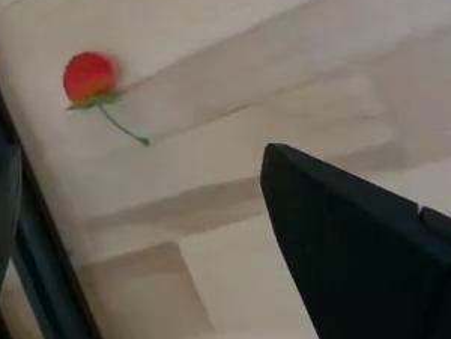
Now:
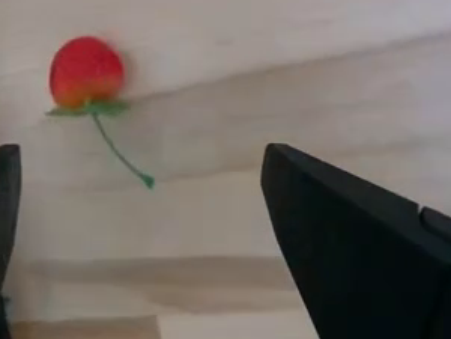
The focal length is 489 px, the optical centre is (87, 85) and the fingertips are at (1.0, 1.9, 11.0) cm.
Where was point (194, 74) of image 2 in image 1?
[163, 61]
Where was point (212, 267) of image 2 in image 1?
[206, 195]
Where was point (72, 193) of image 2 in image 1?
[98, 163]
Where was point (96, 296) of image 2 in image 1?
[131, 234]
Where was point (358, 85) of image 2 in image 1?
[271, 45]
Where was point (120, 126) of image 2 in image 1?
[120, 108]
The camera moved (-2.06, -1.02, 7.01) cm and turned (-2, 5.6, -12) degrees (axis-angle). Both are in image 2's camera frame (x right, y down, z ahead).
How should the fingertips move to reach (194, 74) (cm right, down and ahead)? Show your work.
Same point in image 1: (163, 61)
Lens distortion: small
With the camera's turn undone = (163, 61) rotated by (2, -5.6, 12) degrees = (120, 56)
Parallax in x = 120 - 194 = -74 px
Pixels from centre = 120 - 87 = 33 px
Depth = (focal length × move right - pixels from centre × move ahead) / parallax = (489 × (-2.06) - 33 × 7.01) / (-74) = (-1007.34 - 231.33) / (-74) = -1238.67 / (-74) = 16.7 cm
Right of the camera = (x - centre x) × depth / focal length = (194 - 87) × 16.7 / 489 = 3.7 cm
Down from the camera = (y - centre y) × depth / focal length = (74 - 85) × 16.7 / 489 = -0.4 cm
Offset = (right, down, depth) - fingertips = (3.7, -0.4, 16.7) - (1.0, 1.9, 11.0) = (2.7, -2.3, 5.7) cm
Between the fingers? no
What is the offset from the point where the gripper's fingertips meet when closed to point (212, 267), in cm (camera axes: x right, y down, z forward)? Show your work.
Same point in image 1: (206, 195)
Lens distortion: small
With the camera's turn undone = (206, 195) rotated by (2, -5.6, 12) degrees = (133, 192)
Parallax in x = 133 - 212 = -79 px
Pixels from centre = 133 - 87 = 46 px
Depth = (focal length × move right - pixels from centre × move ahead) / parallax = (489 × (-2.06) - 46 × 7.01) / (-79) = (-1007.34 - 322.46) / (-79) = -1329.8 / (-79) = 16.8 cm
Right of the camera = (x - centre x) × depth / focal length = (212 - 87) × 16.8 / 489 = 4.3 cm
Down from the camera = (y - centre y) × depth / focal length = (267 - 85) × 16.8 / 489 = 6.3 cm
Offset = (right, down, depth) - fingertips = (4.3, 6.3, 16.8) - (1.0, 1.9, 11.0) = (3.3, 4.4, 5.8) cm
Between the fingers? no
